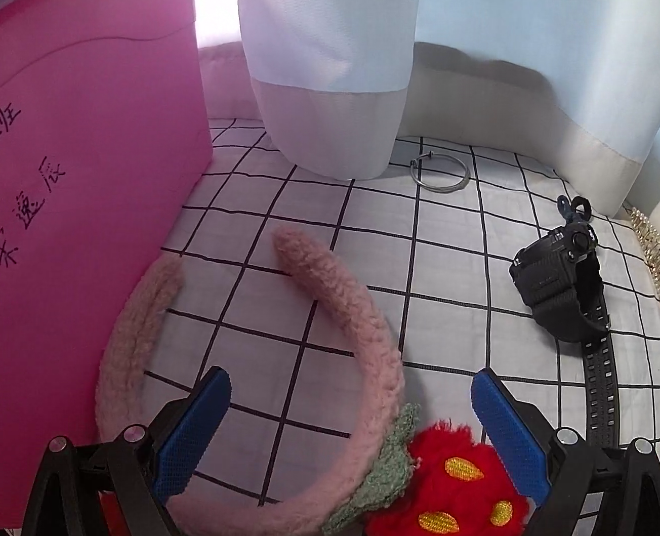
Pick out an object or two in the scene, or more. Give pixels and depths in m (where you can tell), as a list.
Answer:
- fuzzy pink headband (377, 360): 0.115 m
- red strawberry (452, 496): 0.076 m
- pink box (63, 228)
- silver ring (440, 172)

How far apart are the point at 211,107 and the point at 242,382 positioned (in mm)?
281

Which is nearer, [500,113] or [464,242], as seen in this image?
[464,242]

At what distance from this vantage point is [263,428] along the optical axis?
0.415ft

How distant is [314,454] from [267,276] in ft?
0.322

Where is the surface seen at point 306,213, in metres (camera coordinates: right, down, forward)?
(-0.015, -0.035, 0.201)

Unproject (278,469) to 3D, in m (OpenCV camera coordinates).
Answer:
(-0.024, 0.088, 0.115)

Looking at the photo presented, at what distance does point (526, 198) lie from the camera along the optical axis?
20.9 centimetres

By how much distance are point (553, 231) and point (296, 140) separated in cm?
17.8

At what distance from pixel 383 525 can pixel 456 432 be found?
0.043 metres

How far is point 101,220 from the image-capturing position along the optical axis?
118 millimetres

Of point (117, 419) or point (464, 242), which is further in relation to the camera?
point (464, 242)

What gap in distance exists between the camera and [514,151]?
0.247 metres

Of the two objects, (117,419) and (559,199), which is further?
(559,199)

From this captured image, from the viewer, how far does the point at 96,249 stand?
11.8 cm

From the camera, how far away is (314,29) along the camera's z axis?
0.139 m

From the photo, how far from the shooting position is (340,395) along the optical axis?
0.135 metres

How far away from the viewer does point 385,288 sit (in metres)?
0.166
